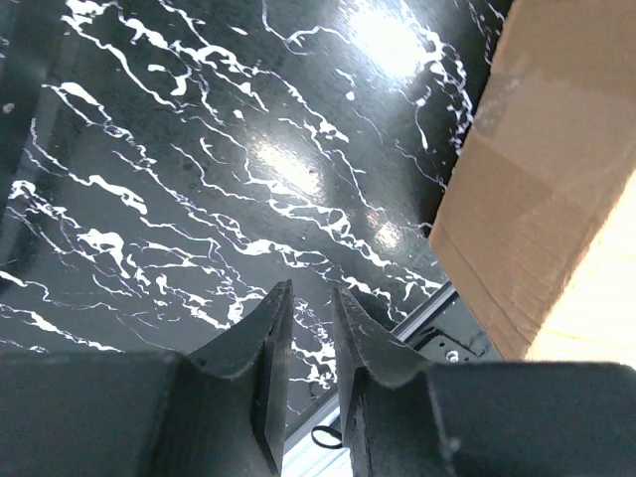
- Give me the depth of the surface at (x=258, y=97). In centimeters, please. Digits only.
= 30.5
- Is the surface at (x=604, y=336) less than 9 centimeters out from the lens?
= No.
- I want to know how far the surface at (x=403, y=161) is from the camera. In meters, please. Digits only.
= 0.336
